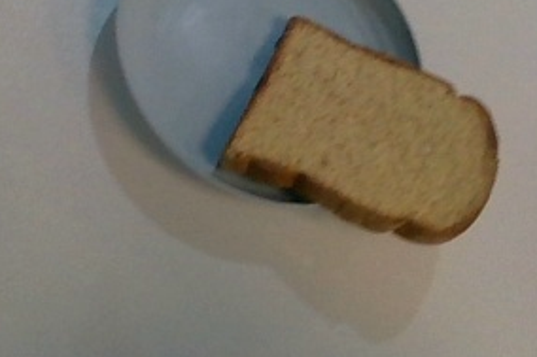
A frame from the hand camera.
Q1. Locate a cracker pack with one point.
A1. not in this picture

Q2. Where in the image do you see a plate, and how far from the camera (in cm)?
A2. column 195, row 12, 47.1 cm

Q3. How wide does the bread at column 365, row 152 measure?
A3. 14.2 cm

